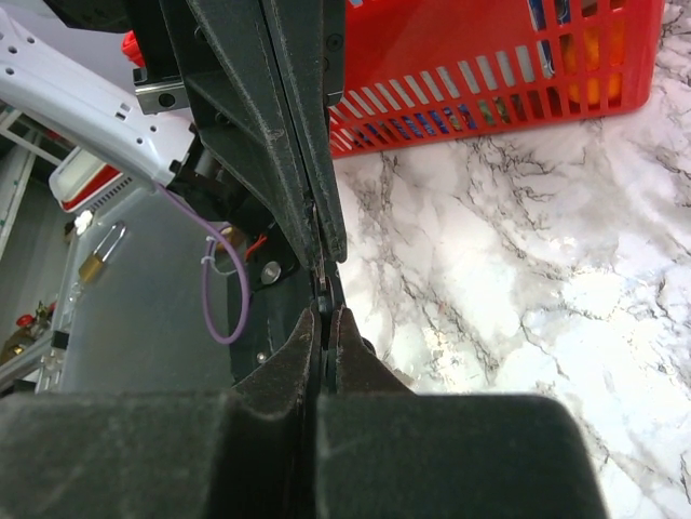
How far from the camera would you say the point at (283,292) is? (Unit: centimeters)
Approximately 48.9 cm.
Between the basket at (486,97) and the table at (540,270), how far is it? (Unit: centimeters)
Approximately 15.4 cm.
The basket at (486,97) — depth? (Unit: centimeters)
Roughly 36.3 cm from the viewpoint.
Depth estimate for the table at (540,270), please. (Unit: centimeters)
Depth: 33.9 cm.
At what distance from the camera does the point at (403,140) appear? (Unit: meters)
About 0.456 m from the camera.
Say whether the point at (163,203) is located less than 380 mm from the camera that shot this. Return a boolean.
false
